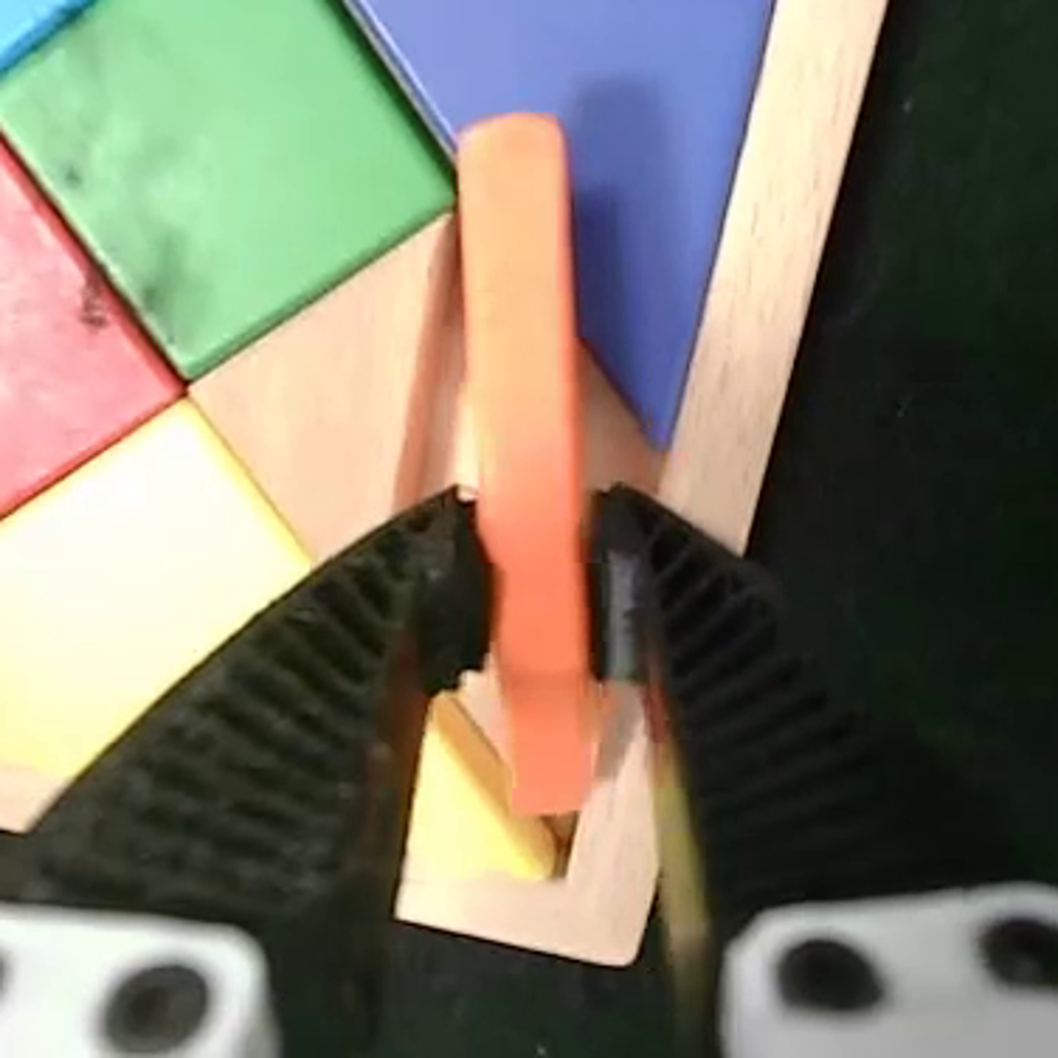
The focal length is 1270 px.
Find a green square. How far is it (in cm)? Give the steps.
Location: (223, 158)
Endpoints: (78, 233), (360, 37)
Apparent size = sqrt((360 - 78)^2 + (233 - 37)^2) = 343 px
Physical size ≈ 3.7 cm
Depth = focal length * physical size / apparent size = 1270 * 3.7 / 343 = 13.7 cm
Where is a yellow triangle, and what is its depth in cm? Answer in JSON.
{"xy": [66, 595], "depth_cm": 14.9}
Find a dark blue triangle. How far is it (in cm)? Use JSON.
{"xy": [572, 32], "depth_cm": 12.8}
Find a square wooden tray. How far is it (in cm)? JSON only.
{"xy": [831, 158], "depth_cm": 12.9}
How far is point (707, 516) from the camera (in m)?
0.141
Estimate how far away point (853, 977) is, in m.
0.078
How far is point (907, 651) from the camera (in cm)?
14.7
